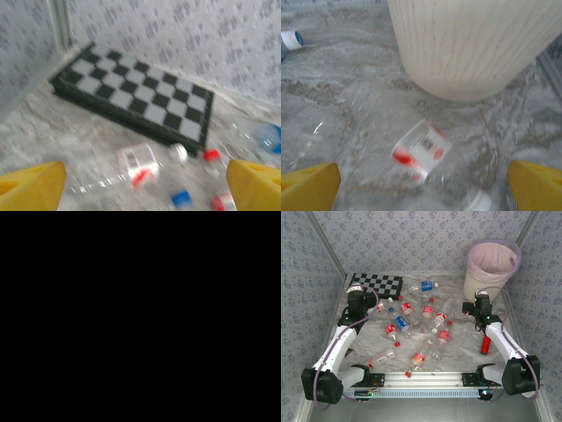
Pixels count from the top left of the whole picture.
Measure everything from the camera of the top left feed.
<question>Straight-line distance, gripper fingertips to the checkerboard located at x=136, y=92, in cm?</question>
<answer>30.6cm</answer>
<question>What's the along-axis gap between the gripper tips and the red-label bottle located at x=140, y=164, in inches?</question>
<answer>5.4in</answer>
